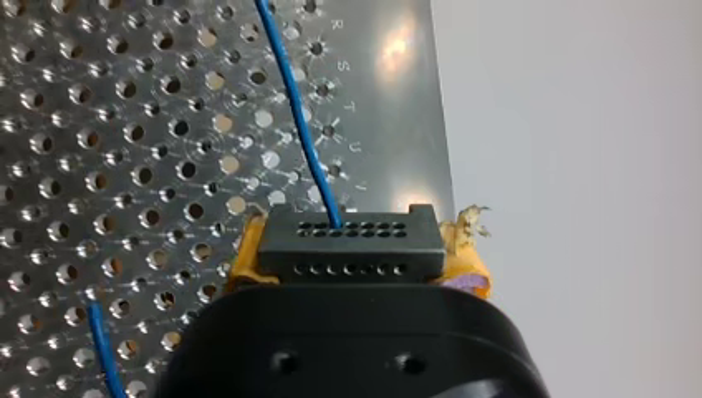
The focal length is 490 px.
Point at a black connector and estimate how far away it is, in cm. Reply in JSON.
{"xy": [348, 237], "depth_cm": 11.3}
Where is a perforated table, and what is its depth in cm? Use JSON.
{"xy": [125, 125], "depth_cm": 23.2}
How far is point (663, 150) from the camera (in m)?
0.292
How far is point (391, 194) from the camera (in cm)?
25.8
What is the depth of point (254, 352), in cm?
7.4
